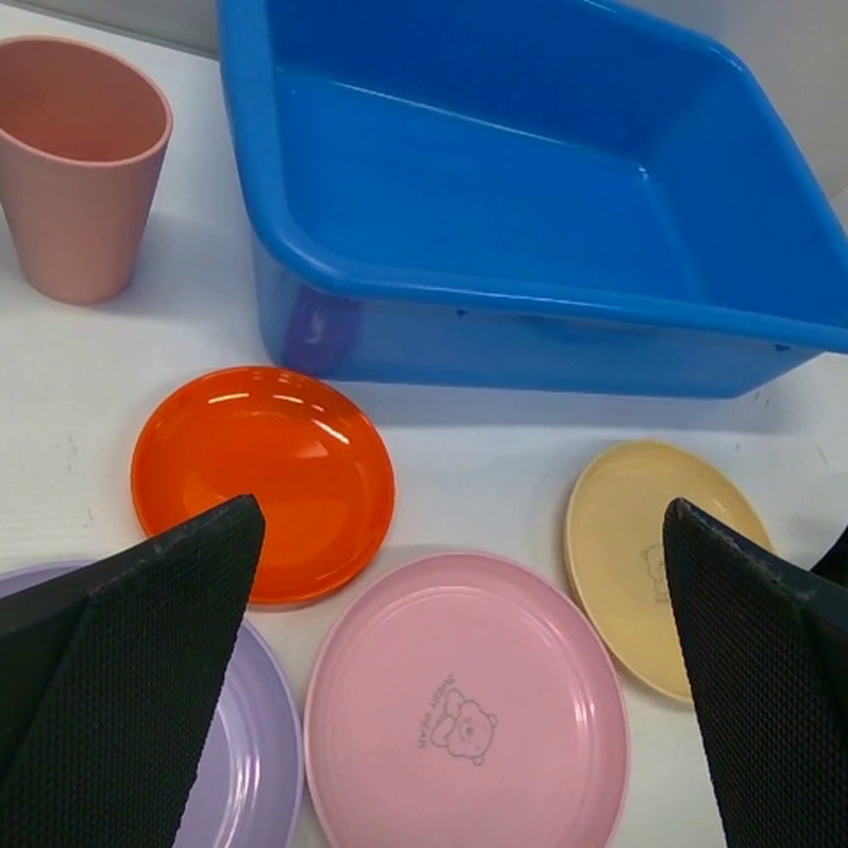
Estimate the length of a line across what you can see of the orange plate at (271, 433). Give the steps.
Physical span ~ 14.9 cm
Opposite edges: (159, 407), (375, 551)
Span in the image = sqrt((375 - 159)**2 + (551 - 407)**2) = 260 px
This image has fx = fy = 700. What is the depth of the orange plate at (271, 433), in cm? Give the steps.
Depth = focal length * physical span / span in the image = 700 * 14.9 / 260 = 40.1 cm
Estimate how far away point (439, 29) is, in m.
0.598
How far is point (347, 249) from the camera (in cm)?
52.7
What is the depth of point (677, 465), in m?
0.574
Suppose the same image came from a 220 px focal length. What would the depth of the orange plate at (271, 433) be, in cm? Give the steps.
Depth = focal length * physical span / span in the image = 220 * 14.9 / 260 = 12.6 cm
